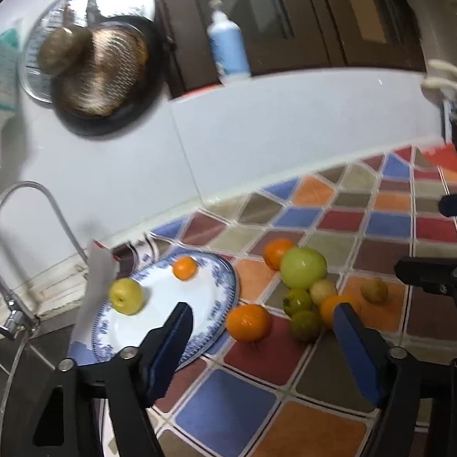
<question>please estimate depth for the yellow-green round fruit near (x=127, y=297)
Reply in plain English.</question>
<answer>Relative to the camera, the yellow-green round fruit near (x=127, y=297) sits at a depth of 26.3 cm.</answer>
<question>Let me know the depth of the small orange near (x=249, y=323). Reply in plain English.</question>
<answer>The z-distance from the camera to the small orange near (x=249, y=323) is 19.8 cm.</answer>
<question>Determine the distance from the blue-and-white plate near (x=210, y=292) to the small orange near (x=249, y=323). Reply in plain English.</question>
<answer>The blue-and-white plate near (x=210, y=292) and the small orange near (x=249, y=323) are 10.0 cm apart.</answer>
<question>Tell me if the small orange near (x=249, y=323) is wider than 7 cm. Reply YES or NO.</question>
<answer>NO</answer>
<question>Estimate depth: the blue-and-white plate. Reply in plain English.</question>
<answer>In this image, the depth of the blue-and-white plate is roughly 28.3 cm.</answer>
